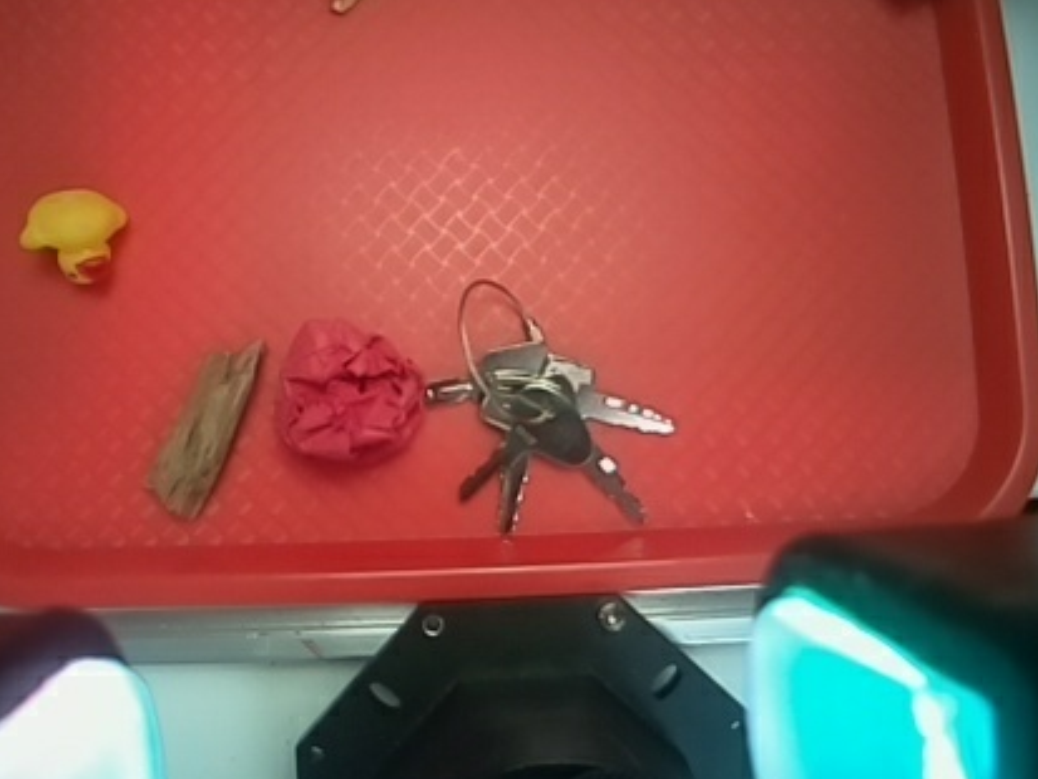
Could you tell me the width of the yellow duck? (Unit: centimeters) 3.0cm
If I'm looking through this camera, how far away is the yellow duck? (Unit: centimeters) 27.9cm
